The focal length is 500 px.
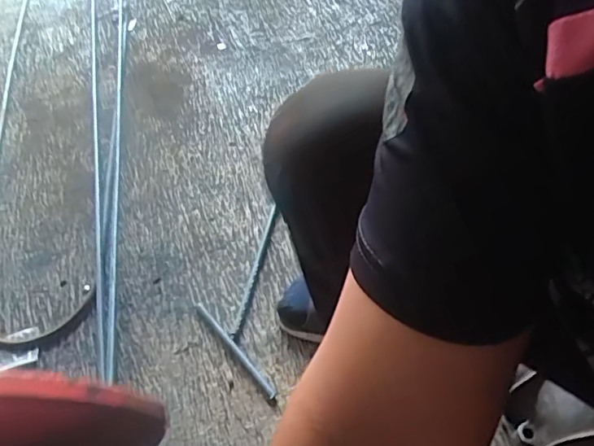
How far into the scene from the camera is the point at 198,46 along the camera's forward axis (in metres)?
1.34

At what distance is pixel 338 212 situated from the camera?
0.42 meters

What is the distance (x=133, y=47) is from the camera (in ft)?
4.47

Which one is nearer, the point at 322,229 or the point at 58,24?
the point at 322,229

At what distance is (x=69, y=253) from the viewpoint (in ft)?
2.90

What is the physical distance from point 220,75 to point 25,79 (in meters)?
0.52

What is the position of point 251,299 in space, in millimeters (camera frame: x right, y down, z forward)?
(-72, 122, 795)

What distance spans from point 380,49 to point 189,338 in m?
0.88

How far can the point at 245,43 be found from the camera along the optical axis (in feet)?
4.33

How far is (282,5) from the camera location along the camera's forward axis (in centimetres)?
147.1

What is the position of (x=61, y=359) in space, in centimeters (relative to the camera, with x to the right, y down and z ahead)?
(-35.3, 20.4, 75.0)

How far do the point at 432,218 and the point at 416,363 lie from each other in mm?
65

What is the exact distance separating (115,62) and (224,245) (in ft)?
2.53

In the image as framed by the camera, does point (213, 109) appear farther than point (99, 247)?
Yes

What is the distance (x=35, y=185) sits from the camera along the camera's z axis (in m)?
1.01

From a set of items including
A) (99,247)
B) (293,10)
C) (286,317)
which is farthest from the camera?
(293,10)

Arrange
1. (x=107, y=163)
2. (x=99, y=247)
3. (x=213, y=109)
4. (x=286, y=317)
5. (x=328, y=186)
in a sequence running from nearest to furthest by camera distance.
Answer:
1. (x=328, y=186)
2. (x=286, y=317)
3. (x=99, y=247)
4. (x=107, y=163)
5. (x=213, y=109)

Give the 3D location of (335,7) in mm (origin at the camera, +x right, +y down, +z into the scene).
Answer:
(110, -613, 1427)

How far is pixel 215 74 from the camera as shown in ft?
4.03

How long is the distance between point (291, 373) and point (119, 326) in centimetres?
28.5

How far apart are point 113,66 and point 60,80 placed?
0.445 ft

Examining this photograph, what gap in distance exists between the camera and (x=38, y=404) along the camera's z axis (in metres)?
0.25

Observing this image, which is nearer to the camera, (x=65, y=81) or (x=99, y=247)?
(x=99, y=247)
